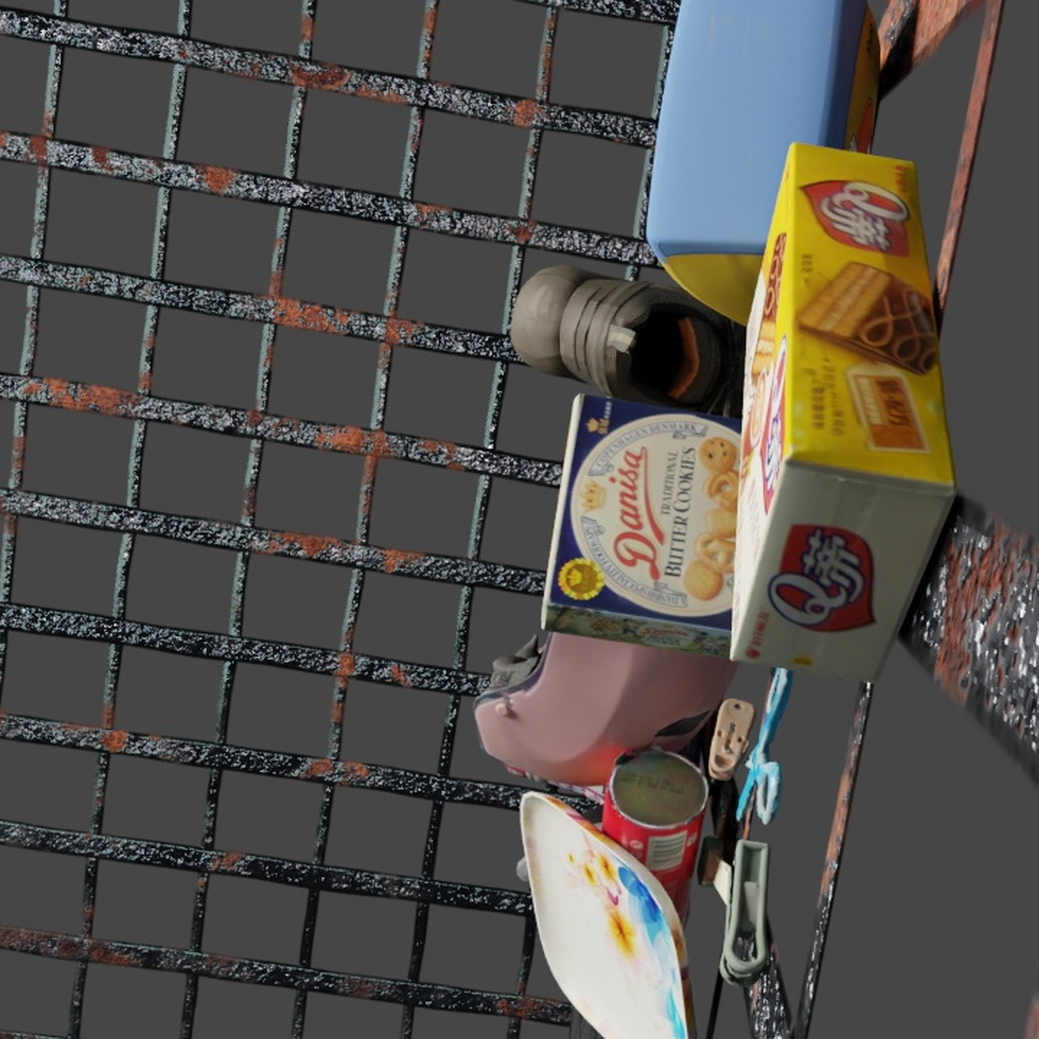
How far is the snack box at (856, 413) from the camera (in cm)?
56.0
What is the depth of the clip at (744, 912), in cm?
69.4
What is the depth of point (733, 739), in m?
0.824
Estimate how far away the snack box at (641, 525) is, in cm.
80.2
